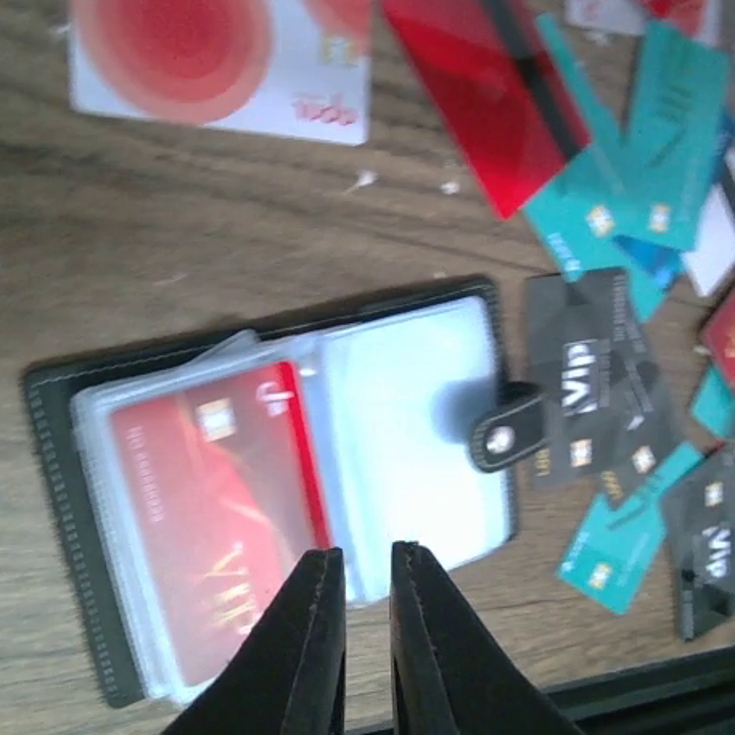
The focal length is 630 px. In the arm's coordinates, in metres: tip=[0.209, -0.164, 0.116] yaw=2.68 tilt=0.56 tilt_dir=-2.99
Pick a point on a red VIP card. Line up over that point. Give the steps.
Red VIP card: pixel (214, 454)
Spot straight below the gripper: (217, 443)
Error right in the picture ≈ -0.001 m
Error up in the picture ≈ -0.003 m
Picture right, in the arm's axes = (cos(yaw), sin(yaw)) = (cos(2.68), sin(2.68)) = (-0.895, 0.445)
Picture up, in the arm's axes = (-sin(yaw), cos(yaw)) = (-0.445, -0.895)
Move = error right × picture right + error up × picture up = -0.001 × (-0.895, 0.445) + (-0.003) × (-0.445, -0.895) = (0.002, 0.002) m
New position = tip + move = (0.209, -0.164) + (0.002, 0.002) = (0.211, -0.162) m
Length of the move = √(0.002² + 0.002²) = 0.003 m
Lined up before the move (within 0.02 m)? 0.003 < 0.02, so yes
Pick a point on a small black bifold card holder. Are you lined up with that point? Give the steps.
Small black bifold card holder: pixel (507, 433)
Spot straight below the gripper: (217, 443)
Error right in the picture ≈ 0.096 m
Error up in the picture ≈ -0.006 m
Picture right, in the arm's axes = (cos(yaw), sin(yaw)) = (cos(2.68), sin(2.68)) = (-0.895, 0.445)
Picture up, in the arm's axes = (-sin(yaw), cos(yaw)) = (-0.445, -0.895)
Move = error right × picture right + error up × picture up = 0.096 × (-0.895, 0.445) + (-0.006) × (-0.445, -0.895) = (-0.083, 0.048) m
New position = tip + move = (0.209, -0.164) + (-0.083, 0.048) = (0.126, -0.116) m
Length of the move = √((-0.083)² + 0.048²) = 0.096 m
Lined up (within 0.02 m)? 0.096 ≥ 0.02, so no
